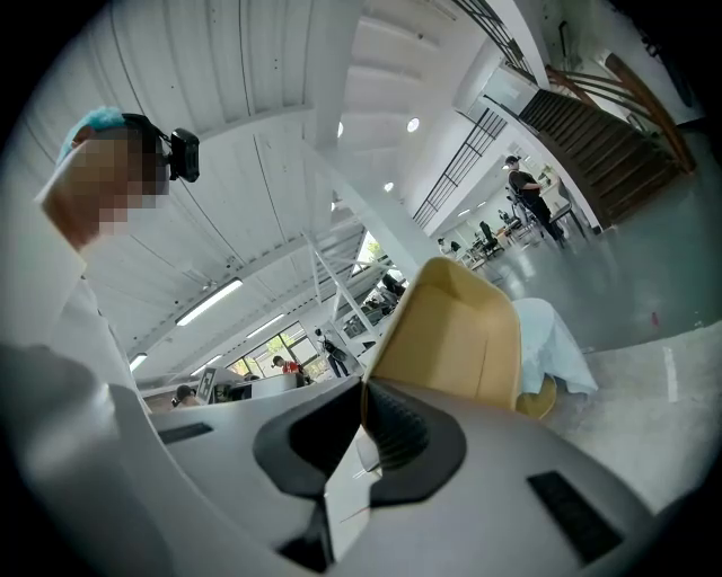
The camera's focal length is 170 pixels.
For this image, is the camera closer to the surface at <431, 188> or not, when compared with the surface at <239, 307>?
no

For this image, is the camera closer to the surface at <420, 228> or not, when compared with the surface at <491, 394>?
no

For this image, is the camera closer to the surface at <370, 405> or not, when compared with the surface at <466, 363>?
yes

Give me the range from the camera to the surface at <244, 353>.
4093 mm

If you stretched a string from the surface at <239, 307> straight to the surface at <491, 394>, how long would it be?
4159 mm

